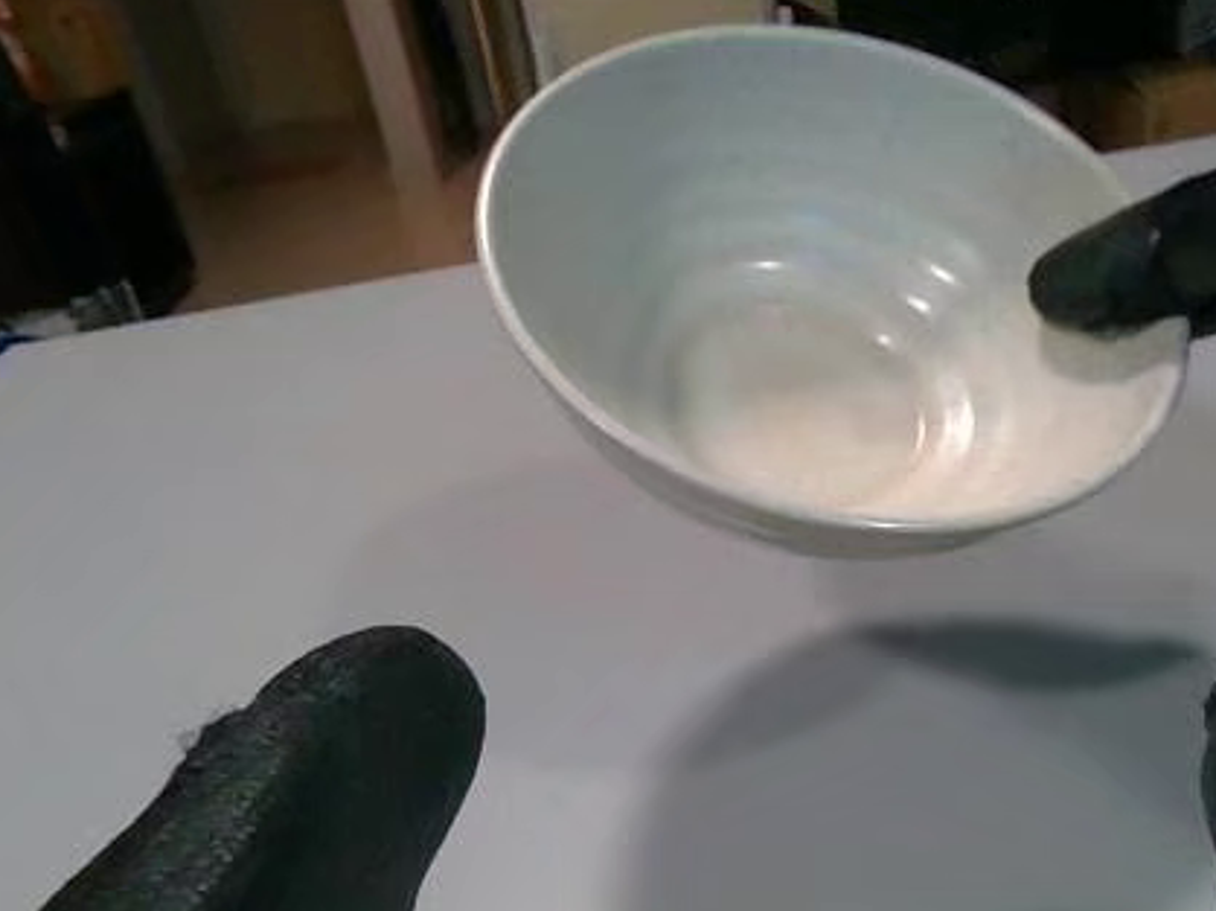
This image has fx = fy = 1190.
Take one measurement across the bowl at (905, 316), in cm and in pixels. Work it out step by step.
Actual size ≈ 15.4 cm
Opposite edges: (485, 181), (1170, 401)
Apparent size = √((1170 − 485)² + (401 − 181)²) = 719 px
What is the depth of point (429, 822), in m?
0.09
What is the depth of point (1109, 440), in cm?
26.0
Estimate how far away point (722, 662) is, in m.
0.34
